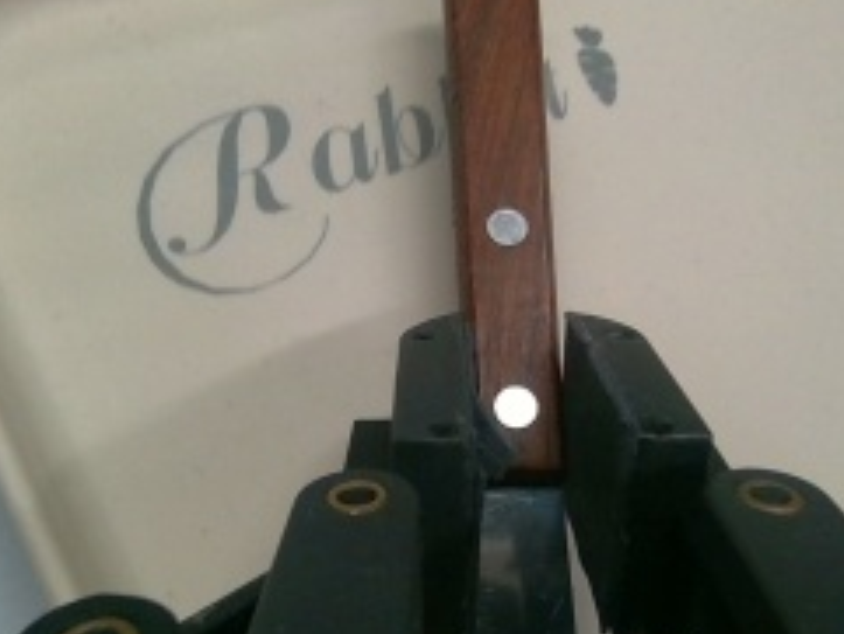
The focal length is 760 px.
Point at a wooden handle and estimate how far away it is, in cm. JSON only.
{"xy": [492, 5], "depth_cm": 10.2}
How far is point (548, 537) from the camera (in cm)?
9.3
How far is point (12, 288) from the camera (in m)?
0.11
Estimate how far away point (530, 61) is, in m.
0.10
